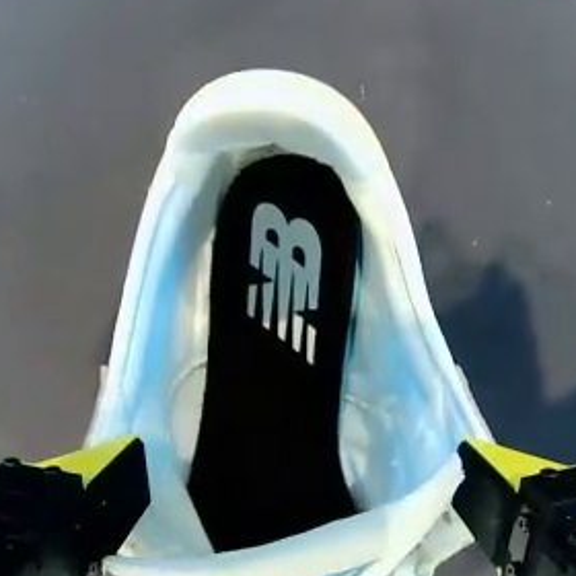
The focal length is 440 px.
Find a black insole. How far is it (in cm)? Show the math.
Location: (268, 396)
Endpoints: (208, 351), (344, 354)
Apparent span = √((344 − 208)² + (354 − 351)²) = 136 px
Real span ≈ 5.3 cm
Distance = focal length × real span ÷ apparent span = 440 × 5.3 ÷ 136 = 17.1 cm
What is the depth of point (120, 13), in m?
0.209
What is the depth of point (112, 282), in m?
0.205
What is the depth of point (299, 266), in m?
0.164
